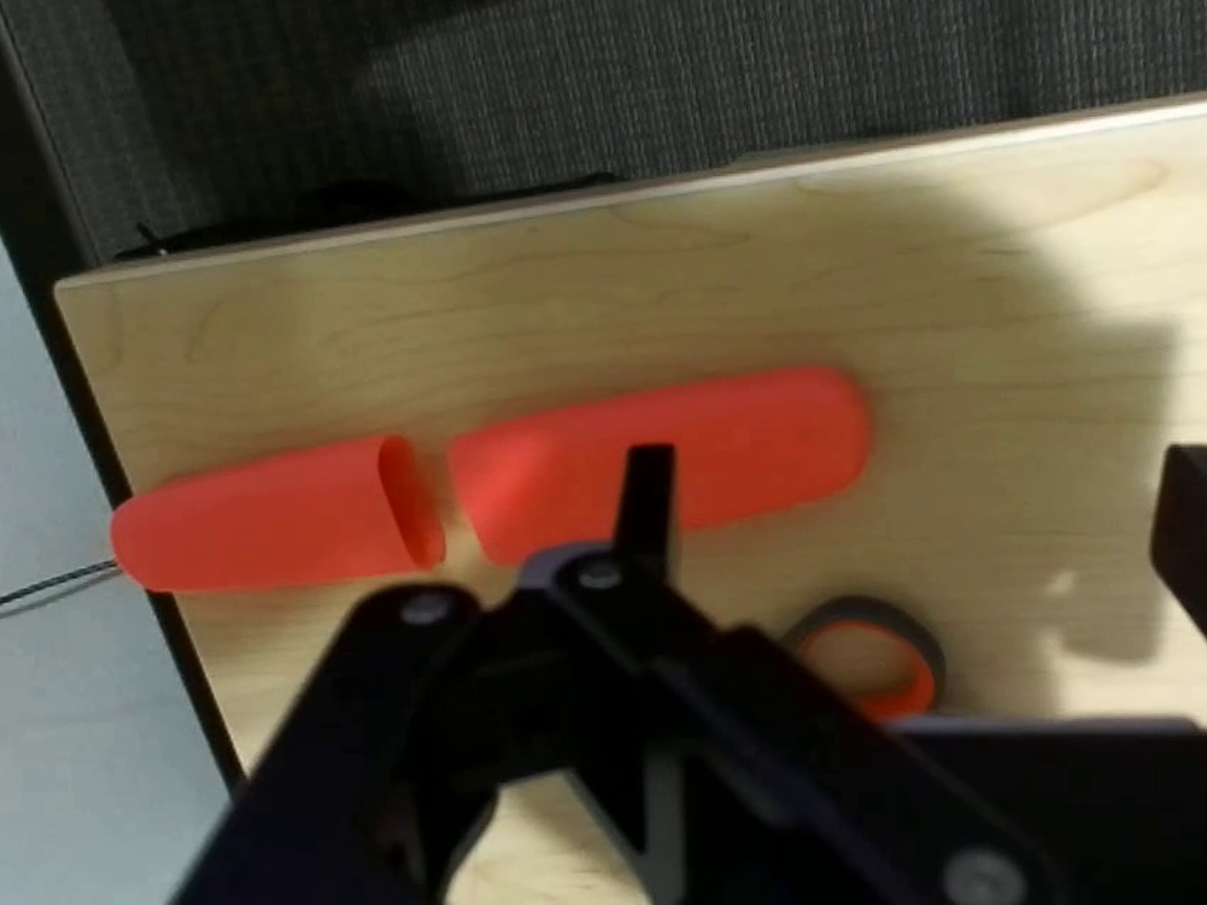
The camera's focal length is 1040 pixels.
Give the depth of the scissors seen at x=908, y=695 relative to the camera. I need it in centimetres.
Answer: 30.3 centimetres
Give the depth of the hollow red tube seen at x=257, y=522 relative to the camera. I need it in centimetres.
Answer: 30.9 centimetres
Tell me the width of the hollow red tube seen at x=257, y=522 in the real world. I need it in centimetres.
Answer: 3.9 centimetres
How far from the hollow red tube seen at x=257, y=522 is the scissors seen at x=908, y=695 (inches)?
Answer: 7.8 inches
